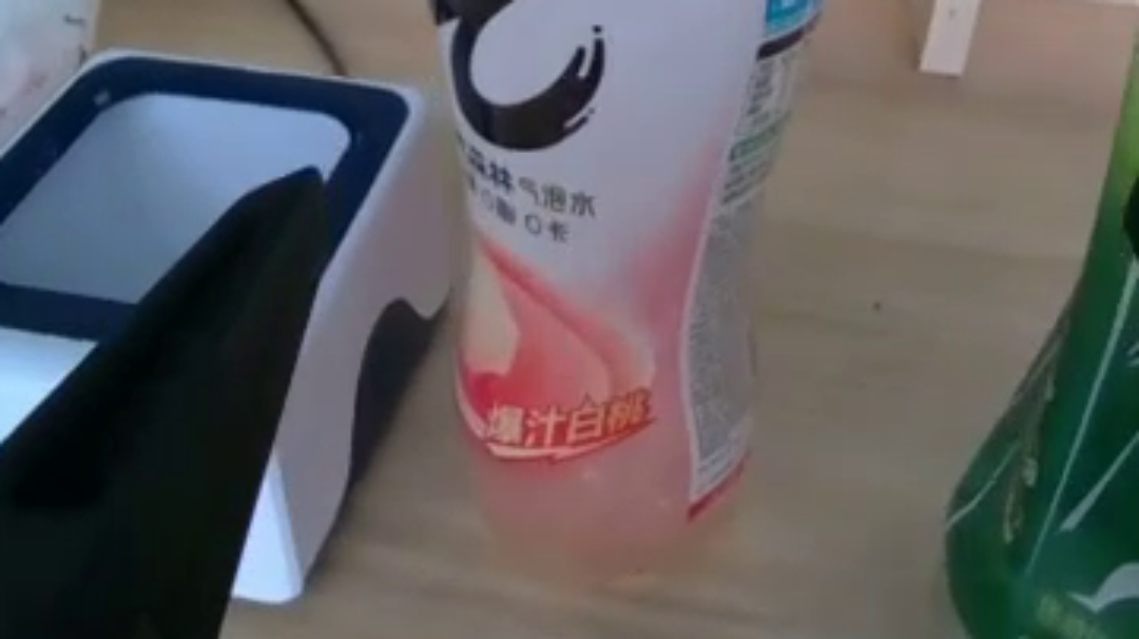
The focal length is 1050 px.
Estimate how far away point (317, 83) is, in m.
0.26
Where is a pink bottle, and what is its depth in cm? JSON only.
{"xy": [605, 147], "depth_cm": 15.8}
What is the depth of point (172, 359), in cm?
8.9
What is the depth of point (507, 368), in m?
0.20
